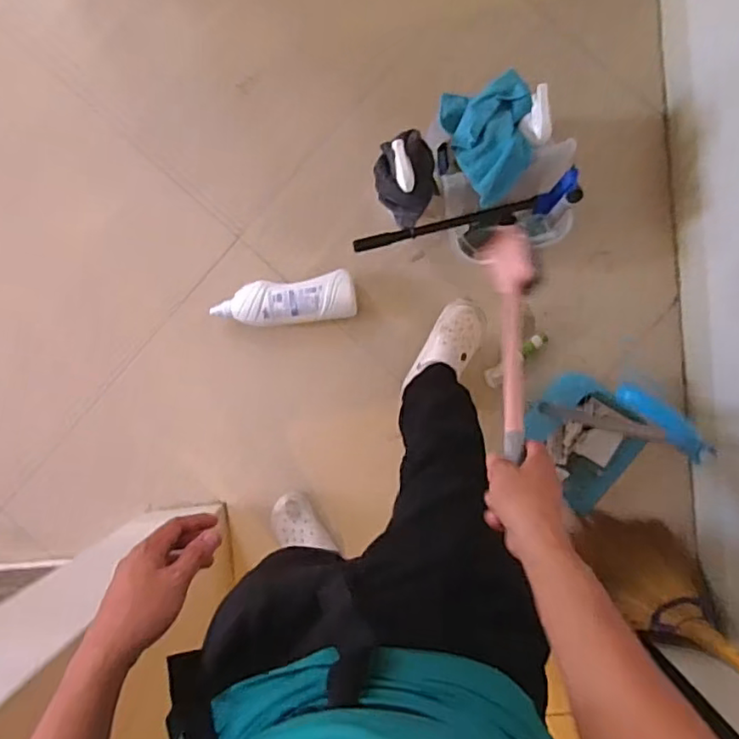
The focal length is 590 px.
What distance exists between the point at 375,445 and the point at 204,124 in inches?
34.35

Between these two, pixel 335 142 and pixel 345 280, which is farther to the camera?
pixel 335 142

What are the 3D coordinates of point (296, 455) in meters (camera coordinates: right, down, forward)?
(-0.164, 0.193, 1.324)

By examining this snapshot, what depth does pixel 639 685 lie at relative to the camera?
1.272 ft

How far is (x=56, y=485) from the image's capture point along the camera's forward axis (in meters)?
1.30

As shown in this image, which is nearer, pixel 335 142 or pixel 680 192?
pixel 680 192

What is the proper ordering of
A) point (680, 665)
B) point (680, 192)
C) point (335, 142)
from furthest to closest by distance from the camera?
1. point (335, 142)
2. point (680, 192)
3. point (680, 665)

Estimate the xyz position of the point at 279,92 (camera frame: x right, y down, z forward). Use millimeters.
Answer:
(-212, -655, 1398)

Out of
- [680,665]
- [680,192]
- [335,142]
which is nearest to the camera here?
[680,665]

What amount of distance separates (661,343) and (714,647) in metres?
0.60

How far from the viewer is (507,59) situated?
1326mm

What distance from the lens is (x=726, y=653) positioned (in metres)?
1.04

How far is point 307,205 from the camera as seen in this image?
4.457 feet

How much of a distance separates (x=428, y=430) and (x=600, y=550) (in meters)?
0.56

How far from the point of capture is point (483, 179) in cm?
107.5

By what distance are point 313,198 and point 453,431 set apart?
69.9 cm

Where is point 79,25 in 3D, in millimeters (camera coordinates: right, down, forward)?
(-694, -822, 1415)

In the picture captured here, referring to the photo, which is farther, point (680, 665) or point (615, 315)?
point (615, 315)

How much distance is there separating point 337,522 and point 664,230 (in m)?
0.95

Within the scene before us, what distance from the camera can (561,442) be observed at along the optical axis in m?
1.27

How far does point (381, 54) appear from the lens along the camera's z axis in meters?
1.36

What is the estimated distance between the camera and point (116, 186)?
1.47m

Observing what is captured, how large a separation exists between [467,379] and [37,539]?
980mm
